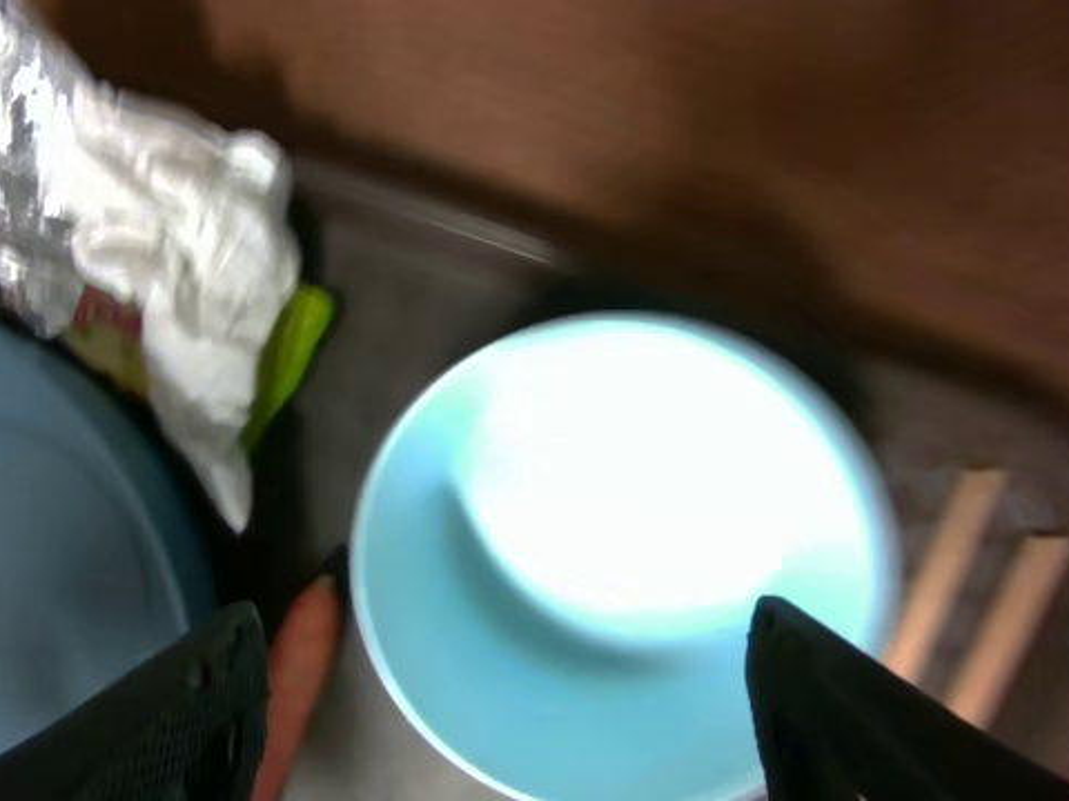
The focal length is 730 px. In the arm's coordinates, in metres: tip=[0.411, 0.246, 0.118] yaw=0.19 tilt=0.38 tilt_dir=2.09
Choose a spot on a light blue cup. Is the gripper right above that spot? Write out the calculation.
Light blue cup: at (577, 708)
Where the gripper would land: (542, 488)
Gap right in the image ≈ 0.011 m
Gap up in the image ≈ -0.058 m
Image right, in the arm's axes = (cos(yaw), sin(yaw)) = (cos(0.19), sin(0.19)) = (0.982, 0.189)
Image up, in the arm's axes = (-sin(yaw), cos(yaw)) = (-0.189, 0.982)
Move = gap right × image right + gap up × image up = 0.011 × (0.982, 0.189) + (-0.058) × (-0.189, 0.982) = (0.022, -0.055) m
Goal = tip + move = (0.411, 0.246) + (0.022, -0.055) = (0.433, 0.191) m
Distance to move = √(0.022² + (-0.055)²) = 0.059 m
Lined up (within 0.02 m)? 0.059 ≥ 0.02, so no
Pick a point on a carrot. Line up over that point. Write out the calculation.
Carrot: at (306, 641)
Where the gripper would land: (542, 488)
Gap right in the image ≈ -0.067 m
Gap up in the image ≈ -0.045 m
Image right, in the arm's axes = (cos(yaw), sin(yaw)) = (cos(0.19), sin(0.19)) = (0.982, 0.189)
Image up, in the arm's axes = (-sin(yaw), cos(yaw)) = (-0.189, 0.982)
Move = gap right × image right + gap up × image up = -0.067 × (0.982, 0.189) + (-0.045) × (-0.189, 0.982) = (-0.057, -0.057) m
Goal = tip + move = (0.411, 0.246) + (-0.057, -0.057) = (0.354, 0.189) m
Distance to move = √((-0.057)² + (-0.057)²) = 0.081 m
Lined up before moving (within 0.02 m)? 0.081 ≥ 0.02, so no
